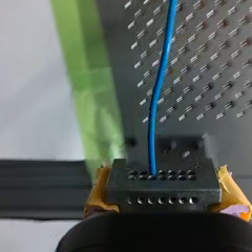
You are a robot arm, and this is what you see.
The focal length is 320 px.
When the spot at pixel (190, 41) and the spot at pixel (59, 102) are compared by distance to the camera, the closer is the spot at pixel (190, 41).
Relative to the camera, the spot at pixel (30, 219) sits at a depth of 0.431m.
The distance from the camera to the spot at pixel (68, 25) is 0.350m.
The depth of the spot at pixel (12, 27) is 0.372m.
